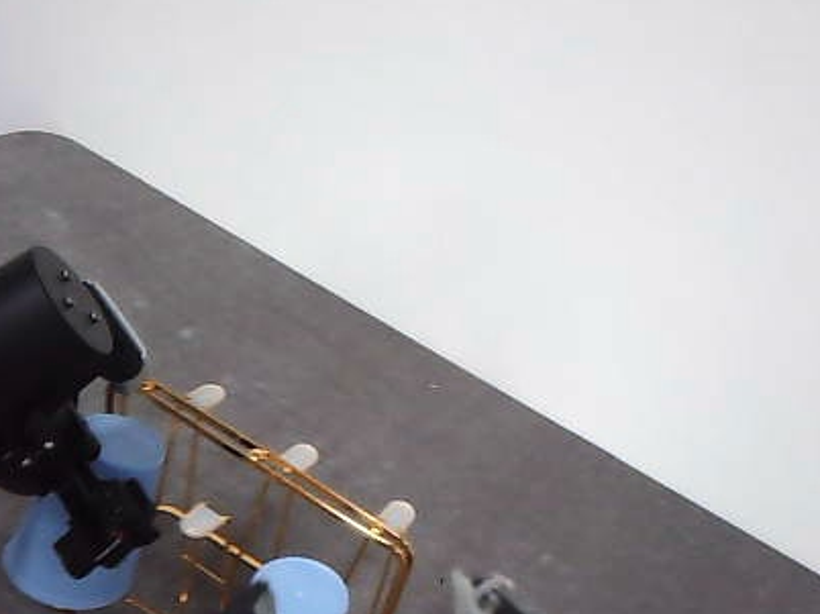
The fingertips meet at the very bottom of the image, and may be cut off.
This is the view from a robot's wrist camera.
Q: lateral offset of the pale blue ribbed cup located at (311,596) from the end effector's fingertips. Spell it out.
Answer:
left by four centimetres
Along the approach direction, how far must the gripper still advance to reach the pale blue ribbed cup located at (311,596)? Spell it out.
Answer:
thirty-three centimetres
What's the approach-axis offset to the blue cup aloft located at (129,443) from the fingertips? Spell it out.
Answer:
thirty-nine centimetres
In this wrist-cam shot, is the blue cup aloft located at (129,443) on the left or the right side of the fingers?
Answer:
left
